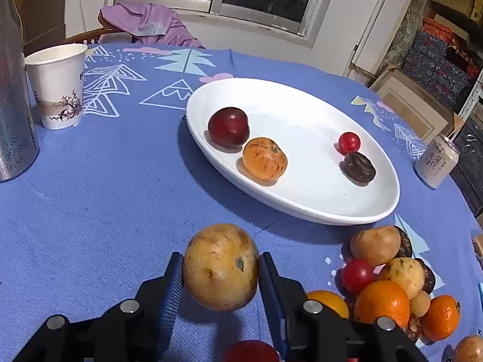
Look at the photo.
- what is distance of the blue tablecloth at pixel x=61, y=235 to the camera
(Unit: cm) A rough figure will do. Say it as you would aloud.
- fifteen centimetres
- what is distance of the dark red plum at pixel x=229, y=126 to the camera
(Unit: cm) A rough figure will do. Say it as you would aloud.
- twenty-two centimetres
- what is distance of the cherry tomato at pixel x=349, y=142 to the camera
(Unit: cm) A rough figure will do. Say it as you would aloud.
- twenty-eight centimetres
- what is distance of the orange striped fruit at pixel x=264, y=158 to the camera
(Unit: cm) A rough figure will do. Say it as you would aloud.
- twenty centimetres
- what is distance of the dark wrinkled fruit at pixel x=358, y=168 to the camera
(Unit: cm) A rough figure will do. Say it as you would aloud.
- twenty-five centimetres
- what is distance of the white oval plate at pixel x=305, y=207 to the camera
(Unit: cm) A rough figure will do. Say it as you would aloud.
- seventeen centimetres
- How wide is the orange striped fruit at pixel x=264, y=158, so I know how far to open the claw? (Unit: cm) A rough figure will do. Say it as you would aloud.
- three centimetres
